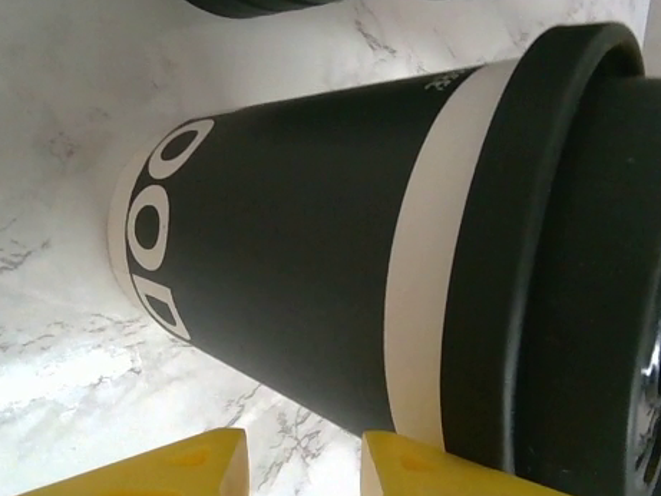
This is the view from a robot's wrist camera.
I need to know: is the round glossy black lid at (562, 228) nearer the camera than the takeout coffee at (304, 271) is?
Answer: yes
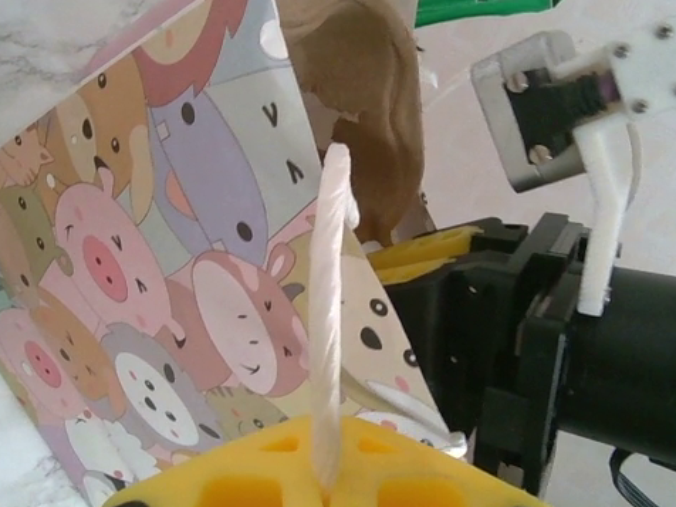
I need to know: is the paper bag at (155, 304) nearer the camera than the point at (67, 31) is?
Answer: yes
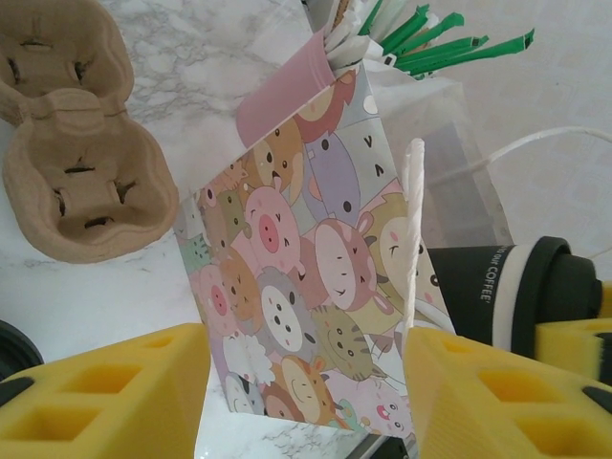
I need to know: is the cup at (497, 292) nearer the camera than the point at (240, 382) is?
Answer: yes
